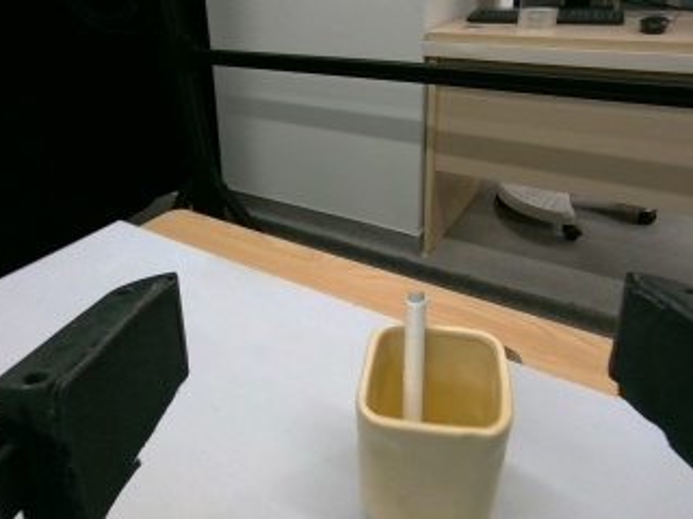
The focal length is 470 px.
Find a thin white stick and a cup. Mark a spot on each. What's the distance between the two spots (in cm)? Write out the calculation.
Thin white stick: pixel (414, 355), depth ≈ 28.6 cm
Cup: pixel (432, 444), depth ≈ 23.8 cm
Offset across the image ≈ 3.5 cm
Depth offset = 28.6 - 23.8 = 4.8 cm
Distance = √(offset across the image² + depth offset²) = √(3.5² + 4.8²) = 5.9 cm
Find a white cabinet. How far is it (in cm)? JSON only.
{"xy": [321, 120], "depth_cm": 165.9}
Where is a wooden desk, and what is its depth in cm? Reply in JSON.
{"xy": [633, 120], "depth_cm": 119.7}
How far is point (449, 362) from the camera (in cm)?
30.7
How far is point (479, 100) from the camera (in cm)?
137.8
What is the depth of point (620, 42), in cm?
111.9
